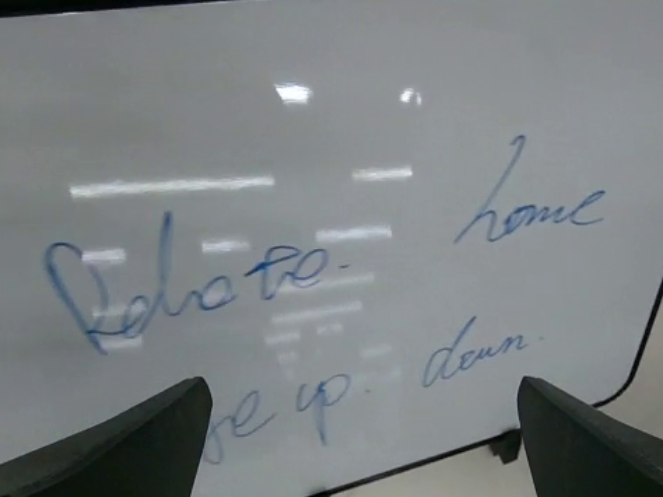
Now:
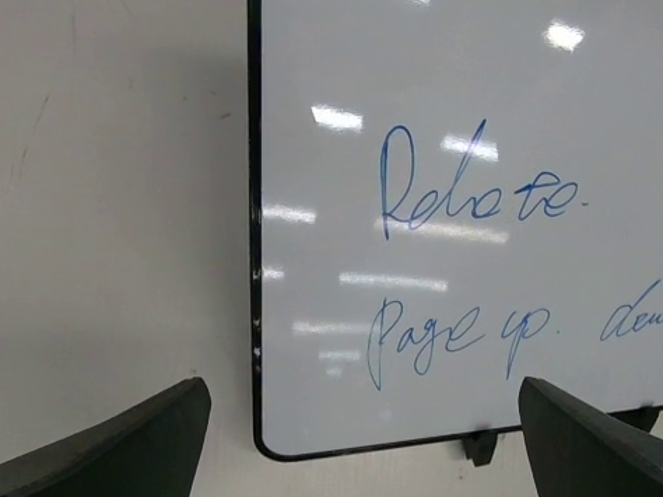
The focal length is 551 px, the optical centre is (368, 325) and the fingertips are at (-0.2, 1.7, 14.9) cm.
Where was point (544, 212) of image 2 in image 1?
[294, 285]
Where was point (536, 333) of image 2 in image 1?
[341, 398]
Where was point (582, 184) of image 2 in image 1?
[331, 247]
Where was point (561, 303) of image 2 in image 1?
[359, 364]
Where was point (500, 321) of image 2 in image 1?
[289, 397]
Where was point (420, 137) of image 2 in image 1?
[91, 249]
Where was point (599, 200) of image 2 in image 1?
[361, 259]
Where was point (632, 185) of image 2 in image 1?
[399, 235]
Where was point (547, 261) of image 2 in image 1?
[321, 330]
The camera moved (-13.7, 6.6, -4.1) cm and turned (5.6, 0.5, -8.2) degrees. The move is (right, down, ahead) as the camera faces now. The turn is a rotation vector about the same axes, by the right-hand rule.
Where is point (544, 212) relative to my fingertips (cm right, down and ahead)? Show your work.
In image 1: (294, 285)
Lens distortion: small
Corrected for the turn = (294, 285) rotated by (-5.6, -0.5, 8.2) degrees = (292, 328)
Shift in x = 292 − 544 = -252 px
Pixels from centre = 292 − 368 = -76 px
Depth = (focal length × move right − pixels from centre × move ahead) / shift = (551 × (-13.7) − (-76) × (-4.1)) / (-252) = (-7548.7 − 311.6) / (-252) = -7860.3 / (-252) = 31.2 cm
Right of the camera = (x − centre x) × depth / focal length = (544 − 368) × 31.2 / 551 = 10.0 cm
Down from the camera = (y − centre y) × depth / focal length = (212 − 325) × 31.2 / 551 = -6.4 cm
Offset = (right, down, depth) − fingertips = (10.0, -6.4, 31.2) − (-0.2, 1.7, 14.9) = (10.2, -8.1, 16.3) cm
Would closing now pinch that exact spot? no
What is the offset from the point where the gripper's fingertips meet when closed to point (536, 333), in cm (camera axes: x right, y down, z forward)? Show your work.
In image 1: (341, 398)
Lens distortion: small
Corrected for the turn = (341, 398) rotated by (-5.6, -0.5, 8.2) degrees = (321, 448)
Shift in x = 321 − 536 = -215 px
Pixels from centre = 321 − 368 = -47 px
Depth = (focal length × move right − pixels from centre × move ahead) / shift = (551 × (-13.7) − (-47) × (-4.1)) / (-215) = (-7548.7 − 192.7) / (-215) = -7741.4 / (-215) = 36.0 cm
Right of the camera = (x − centre x) × depth / focal length = (536 − 368) × 36.0 / 551 = 11.0 cm
Down from the camera = (y − centre y) × depth / focal length = (333 − 325) × 36.0 / 551 = 0.5 cm
Offset = (right, down, depth) − fingertips = (11.0, 0.5, 36.0) − (-0.2, 1.7, 14.9) = (11.2, -1.2, 21.1) cm
Would closing now pinch that exact spot? no
